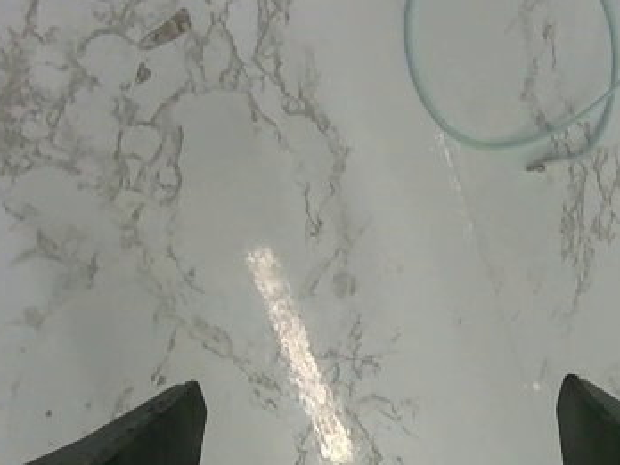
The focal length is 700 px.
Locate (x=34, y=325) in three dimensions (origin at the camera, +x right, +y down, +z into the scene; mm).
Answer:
(-109, 38, 287)

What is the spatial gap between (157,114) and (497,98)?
173 mm

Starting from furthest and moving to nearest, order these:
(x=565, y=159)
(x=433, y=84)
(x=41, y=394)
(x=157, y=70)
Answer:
(x=565, y=159) > (x=433, y=84) > (x=157, y=70) > (x=41, y=394)

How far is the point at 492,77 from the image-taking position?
0.367m

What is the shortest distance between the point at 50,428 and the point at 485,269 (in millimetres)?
219

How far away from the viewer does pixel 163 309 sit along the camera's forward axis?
304 millimetres

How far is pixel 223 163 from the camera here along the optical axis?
0.317 metres

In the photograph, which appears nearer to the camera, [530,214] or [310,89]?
[310,89]

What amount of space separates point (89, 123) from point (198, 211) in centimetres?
5.5

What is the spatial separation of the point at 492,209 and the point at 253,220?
128 mm

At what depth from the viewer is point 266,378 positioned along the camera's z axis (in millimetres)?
317

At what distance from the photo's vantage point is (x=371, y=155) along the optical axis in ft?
1.117

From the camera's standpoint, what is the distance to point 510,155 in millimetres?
368

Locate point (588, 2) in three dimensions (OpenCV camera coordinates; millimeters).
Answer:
(156, -129, 391)

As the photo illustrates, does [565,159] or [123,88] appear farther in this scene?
[565,159]

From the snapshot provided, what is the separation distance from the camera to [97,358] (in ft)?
0.965

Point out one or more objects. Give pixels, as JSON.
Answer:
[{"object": "pale-green cable", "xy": [410, 27]}]

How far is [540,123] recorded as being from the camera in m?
0.376
